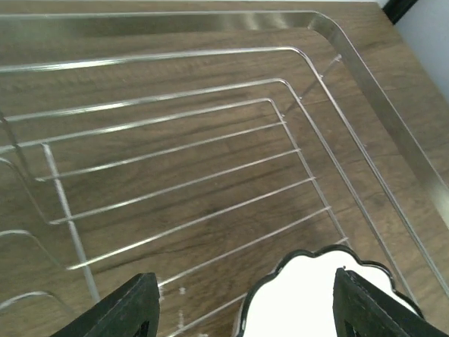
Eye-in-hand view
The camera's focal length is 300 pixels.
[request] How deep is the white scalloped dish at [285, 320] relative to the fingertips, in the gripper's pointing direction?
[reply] 4.5cm
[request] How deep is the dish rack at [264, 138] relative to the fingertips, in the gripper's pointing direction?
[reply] 22.1cm
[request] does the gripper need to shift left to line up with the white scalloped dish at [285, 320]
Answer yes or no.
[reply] No
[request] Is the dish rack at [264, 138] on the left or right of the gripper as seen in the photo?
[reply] Right
